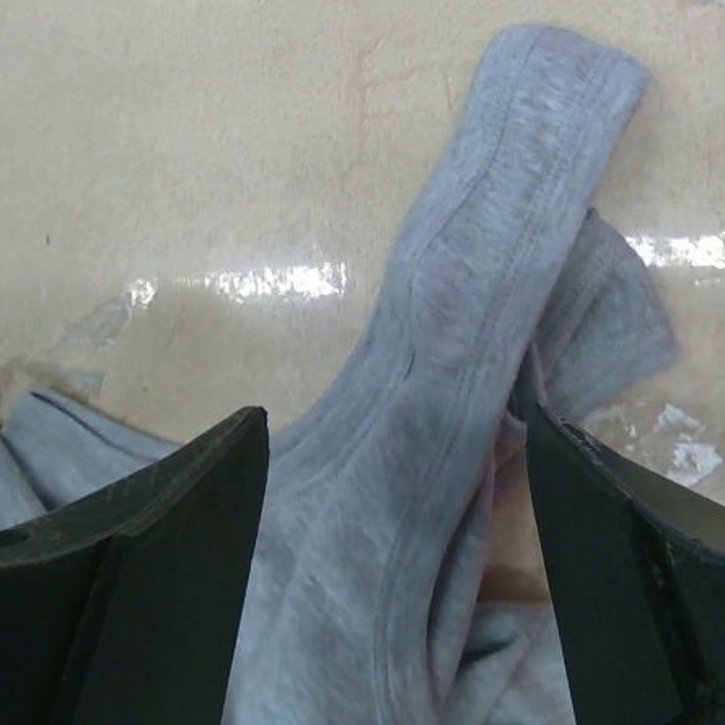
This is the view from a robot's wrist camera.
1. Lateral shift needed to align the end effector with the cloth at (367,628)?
0.7 cm left
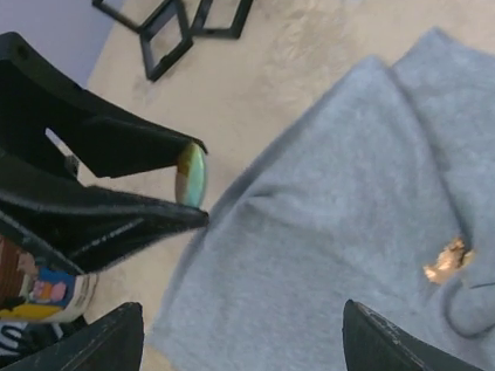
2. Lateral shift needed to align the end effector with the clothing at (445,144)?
12.9 cm right
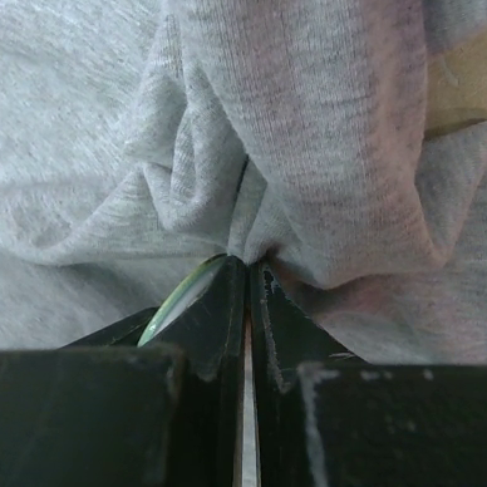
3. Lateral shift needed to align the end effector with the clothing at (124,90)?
4.1 cm left
